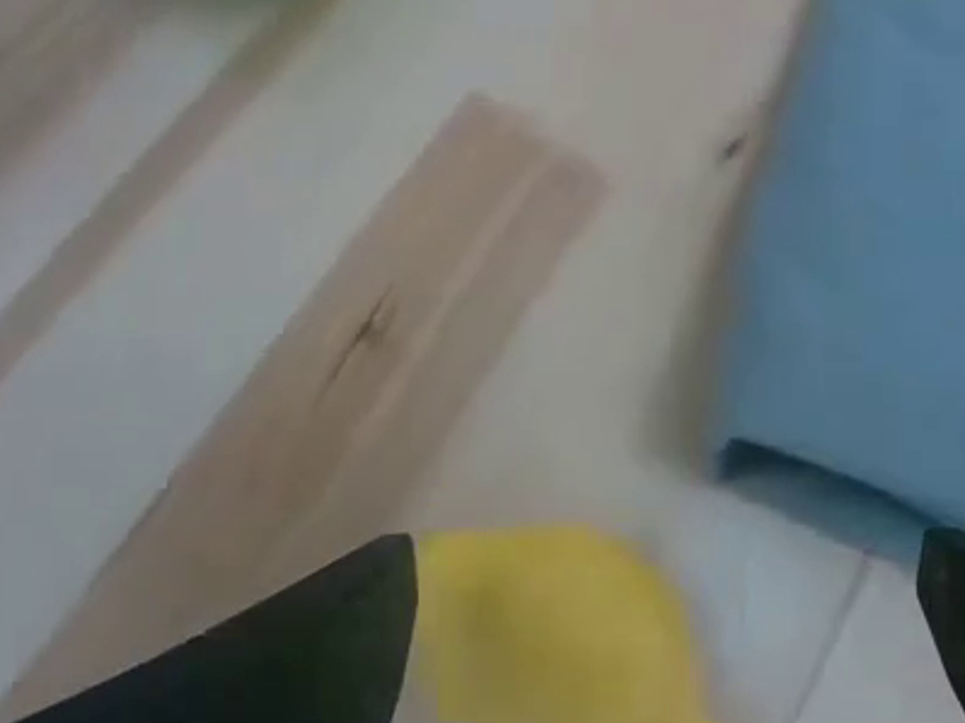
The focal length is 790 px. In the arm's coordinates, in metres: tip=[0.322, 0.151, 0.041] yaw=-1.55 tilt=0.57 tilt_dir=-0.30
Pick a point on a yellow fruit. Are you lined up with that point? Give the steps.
Yellow fruit: at (562, 651)
Spot straight below the gripper: (600, 560)
Gap right in the picture ≈ -0.007 m
Gap up in the picture ≈ -0.017 m
Picture right, in the arm's axes = (cos(yaw), sin(yaw)) = (cos(-1.55), sin(-1.55)) = (0.021, -1.000)
Picture up, in the arm's axes = (-sin(yaw), cos(yaw)) = (1.000, 0.021)
Move = gap right · picture right + gap up · picture up = -0.007 · (0.021, -1.000) + (-0.017) · (1.000, 0.021) = (-0.017, 0.007) m
Goal = tip + move = (0.322, 0.151) + (-0.017, 0.007) = (0.305, 0.158) m
Length of the move = √((-0.017)² + 0.007²) = 0.018 m
Lined up (within 0.02 m)? 0.018 < 0.02, so yes
